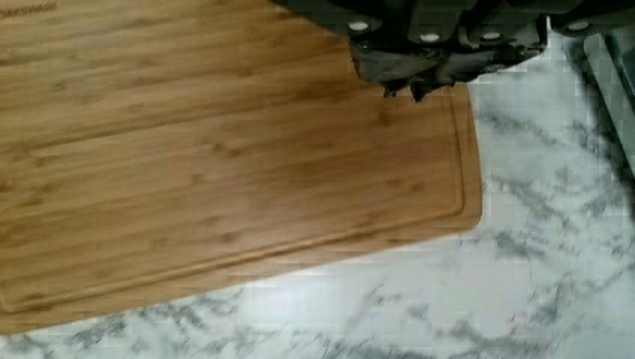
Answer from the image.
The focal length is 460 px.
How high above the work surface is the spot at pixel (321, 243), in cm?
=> 1.8 cm
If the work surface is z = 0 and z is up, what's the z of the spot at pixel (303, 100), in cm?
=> 1.7 cm
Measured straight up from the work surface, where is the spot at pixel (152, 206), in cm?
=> 1.6 cm
